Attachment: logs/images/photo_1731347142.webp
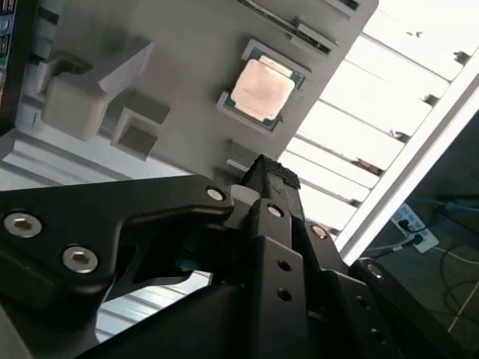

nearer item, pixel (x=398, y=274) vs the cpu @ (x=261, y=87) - the cpu @ (x=261, y=87)
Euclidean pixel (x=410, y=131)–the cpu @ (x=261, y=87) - 5.7 in
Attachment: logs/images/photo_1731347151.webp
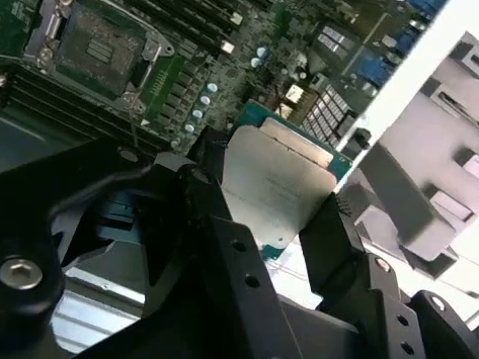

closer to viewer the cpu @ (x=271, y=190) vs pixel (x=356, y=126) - the cpu @ (x=271, y=190)
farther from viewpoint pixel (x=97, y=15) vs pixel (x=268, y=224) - pixel (x=97, y=15)
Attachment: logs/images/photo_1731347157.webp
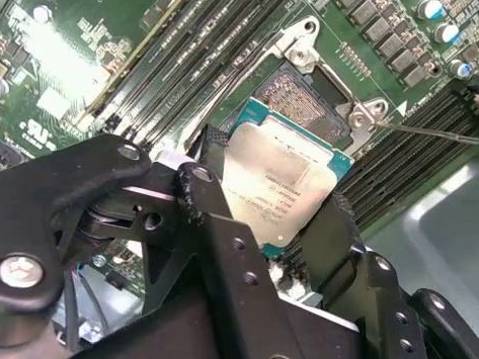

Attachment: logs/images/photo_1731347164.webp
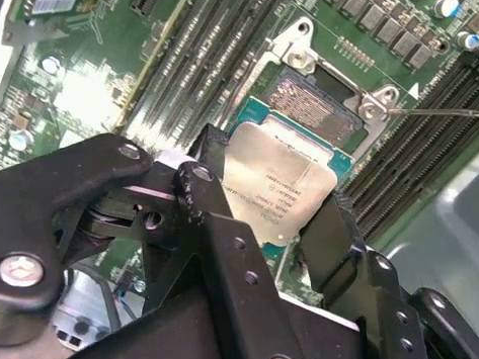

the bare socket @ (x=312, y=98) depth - 8.1 in
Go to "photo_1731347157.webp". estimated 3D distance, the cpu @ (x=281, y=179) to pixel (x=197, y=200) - 2.1 in
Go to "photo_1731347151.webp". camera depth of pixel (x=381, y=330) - 3.4 in
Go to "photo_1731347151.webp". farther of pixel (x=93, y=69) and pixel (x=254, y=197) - pixel (x=93, y=69)
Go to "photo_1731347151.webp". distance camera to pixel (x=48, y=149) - 13.6 in
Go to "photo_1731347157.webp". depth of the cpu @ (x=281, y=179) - 5.9 in
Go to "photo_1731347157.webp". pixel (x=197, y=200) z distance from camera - 4.0 in
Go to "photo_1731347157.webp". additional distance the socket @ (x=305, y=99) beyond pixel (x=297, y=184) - 2.3 in
